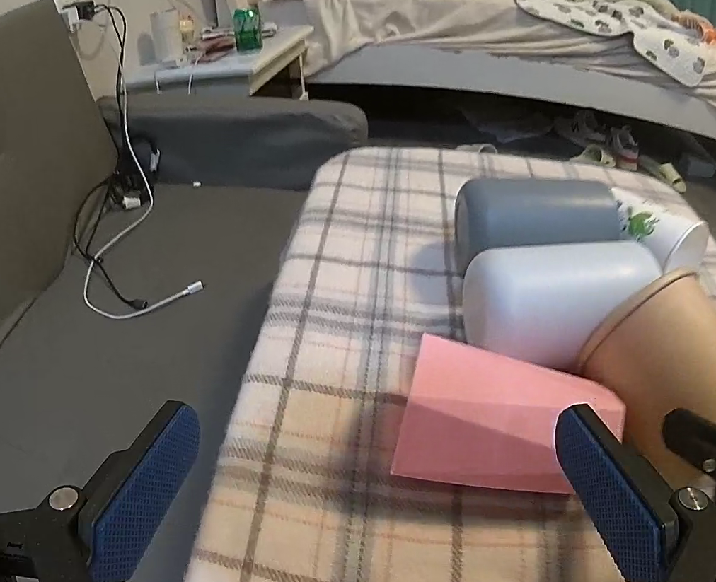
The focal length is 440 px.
Depth reading at point column 615, row 110?

122.2 cm

Taking point column 344, row 293 as the reference, how far behind it is point column 607, row 17 in depth?

78.0 cm

Find a bed. Give the pixel, then the depth in cm.

column 498, row 32, 116.8 cm

Does the white cup at column 555, row 300 fall at a range of less than 50 cm from the camera?

Yep

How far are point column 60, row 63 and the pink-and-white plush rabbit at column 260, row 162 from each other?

Pink-and-white plush rabbit not found

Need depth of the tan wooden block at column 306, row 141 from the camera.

Not visible

I want to know how far the nightstand is from the camera.

87.5 cm

